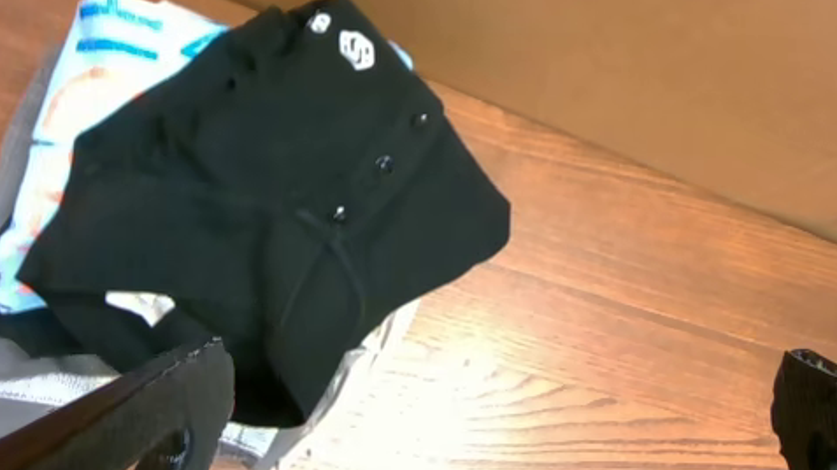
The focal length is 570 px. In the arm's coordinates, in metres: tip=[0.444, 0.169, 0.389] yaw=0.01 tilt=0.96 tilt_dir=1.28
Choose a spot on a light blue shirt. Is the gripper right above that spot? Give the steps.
Light blue shirt: at (92, 53)
Going straight down, the gripper lands at: (322, 411)
Gap right in the image ≈ -0.152 m
Gap up in the image ≈ 0.185 m
Image right, in the arm's axes = (cos(yaw), sin(yaw)) = (cos(0.01), sin(0.01)) = (1.000, 0.010)
Image up, in the arm's axes = (-sin(yaw), cos(yaw)) = (-0.010, 1.000)
Move = gap right × image right + gap up × image up = -0.152 × (1.000, 0.010) + 0.185 × (-0.010, 1.000) = (-0.154, 0.183) m
Target = tip + move = (0.444, 0.169) + (-0.154, 0.183) = (0.290, 0.352) m
Distance to move = √((-0.154)² + 0.183²) = 0.239 m
Lined up (within 0.02 m)? 0.239 ≥ 0.02, so no
